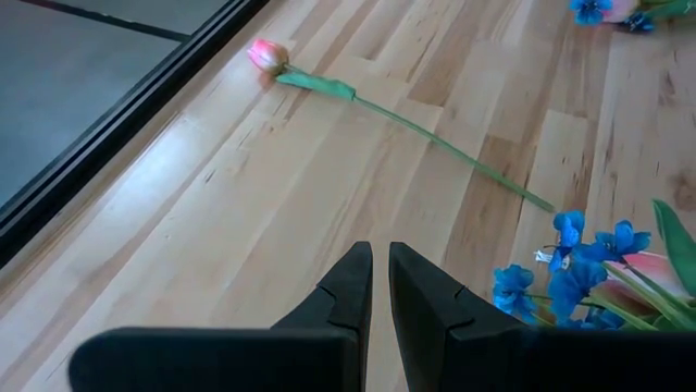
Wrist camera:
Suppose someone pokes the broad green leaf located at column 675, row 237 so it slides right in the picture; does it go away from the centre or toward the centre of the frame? Away from the centre
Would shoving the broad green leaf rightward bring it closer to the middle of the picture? No
